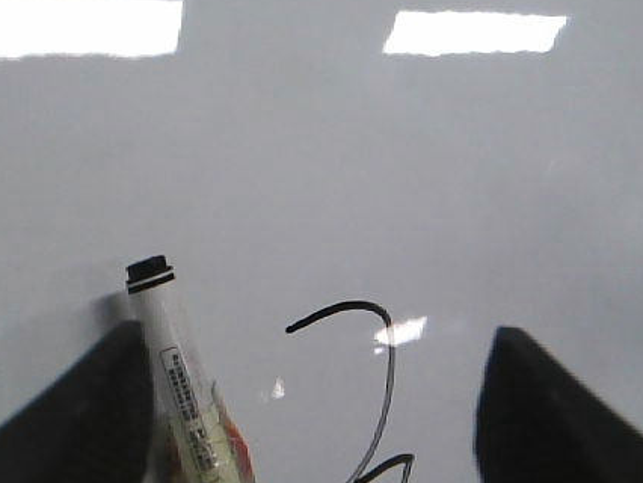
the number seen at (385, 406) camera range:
317 millimetres.
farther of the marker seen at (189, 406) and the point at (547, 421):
The marker seen at (189, 406).
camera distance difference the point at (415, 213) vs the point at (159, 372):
103 millimetres.
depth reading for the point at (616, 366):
423 millimetres.
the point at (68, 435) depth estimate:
82 millimetres.
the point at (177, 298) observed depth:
247 millimetres.
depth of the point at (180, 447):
243 millimetres.
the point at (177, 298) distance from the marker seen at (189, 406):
34 millimetres.
